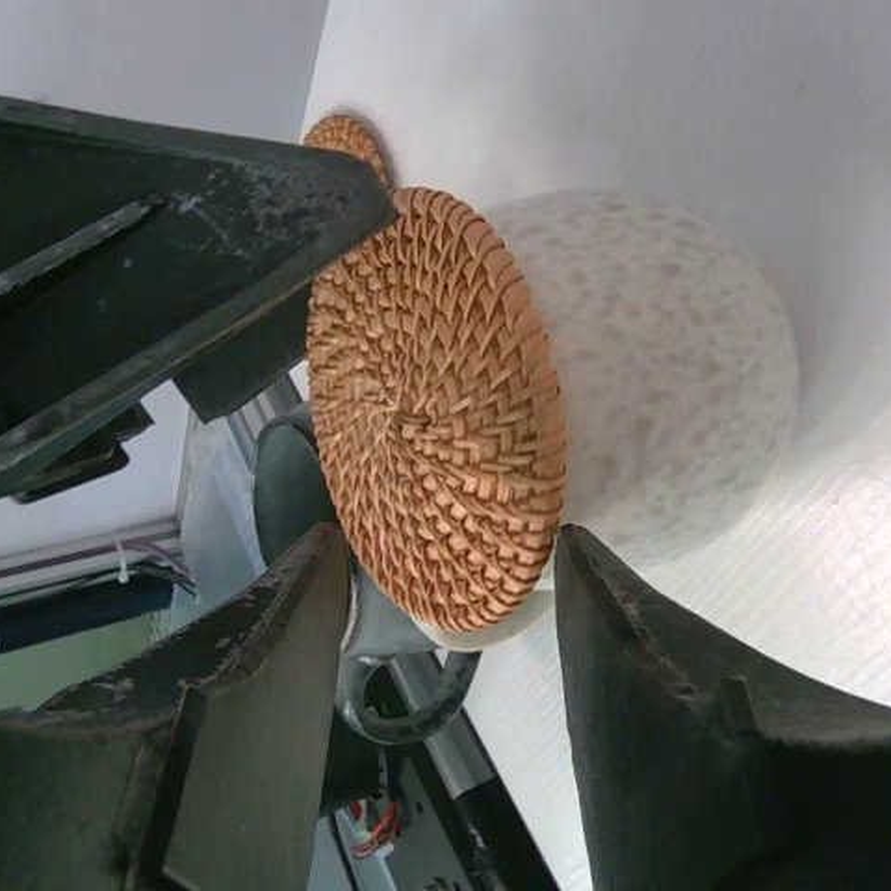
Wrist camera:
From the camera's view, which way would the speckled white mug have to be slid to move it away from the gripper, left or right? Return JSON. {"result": "right"}
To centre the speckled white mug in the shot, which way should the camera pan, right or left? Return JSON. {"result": "right"}
